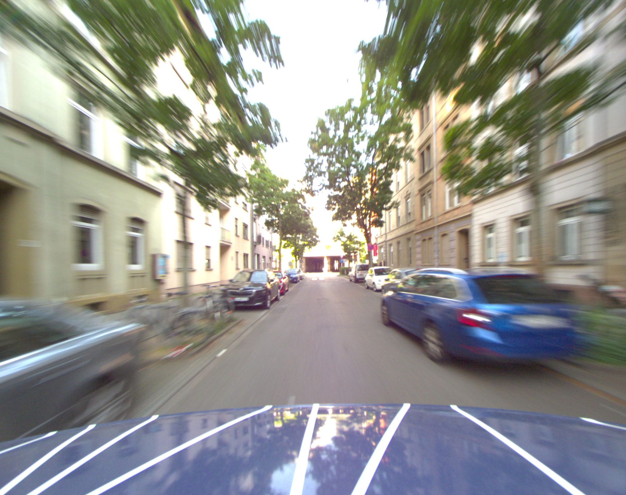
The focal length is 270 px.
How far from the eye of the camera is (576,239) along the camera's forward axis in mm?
8777

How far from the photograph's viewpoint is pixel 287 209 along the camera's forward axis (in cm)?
2066

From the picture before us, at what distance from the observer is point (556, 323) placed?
10.2 feet

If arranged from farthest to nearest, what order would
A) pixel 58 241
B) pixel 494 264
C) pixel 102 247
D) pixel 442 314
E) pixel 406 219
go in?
pixel 406 219 → pixel 494 264 → pixel 102 247 → pixel 58 241 → pixel 442 314

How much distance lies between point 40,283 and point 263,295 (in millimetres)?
5753

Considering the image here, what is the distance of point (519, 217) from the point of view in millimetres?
11015

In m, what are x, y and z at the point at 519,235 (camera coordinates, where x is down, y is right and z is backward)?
(-0.48, 8.76, -11.28)

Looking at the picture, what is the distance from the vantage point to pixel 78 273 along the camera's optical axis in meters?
7.78

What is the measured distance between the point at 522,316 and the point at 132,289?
1120 cm

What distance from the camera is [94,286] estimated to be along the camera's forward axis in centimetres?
808

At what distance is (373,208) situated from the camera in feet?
61.1

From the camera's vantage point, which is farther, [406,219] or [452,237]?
[406,219]

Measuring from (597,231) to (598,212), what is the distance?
0.95 metres

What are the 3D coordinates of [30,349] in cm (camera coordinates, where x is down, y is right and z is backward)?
(77, -213, -200)

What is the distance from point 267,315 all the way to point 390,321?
5.09 metres

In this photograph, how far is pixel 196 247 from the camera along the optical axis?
14.9 metres

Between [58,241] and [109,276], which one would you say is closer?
[58,241]

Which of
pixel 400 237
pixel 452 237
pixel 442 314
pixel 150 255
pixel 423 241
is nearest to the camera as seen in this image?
pixel 442 314

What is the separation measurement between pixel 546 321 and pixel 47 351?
4993 mm

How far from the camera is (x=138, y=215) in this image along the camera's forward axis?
10.2 meters

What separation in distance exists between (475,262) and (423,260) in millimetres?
7086

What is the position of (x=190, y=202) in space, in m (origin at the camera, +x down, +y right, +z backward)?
(-1.06, -2.92, -6.58)

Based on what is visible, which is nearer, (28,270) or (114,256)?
(28,270)
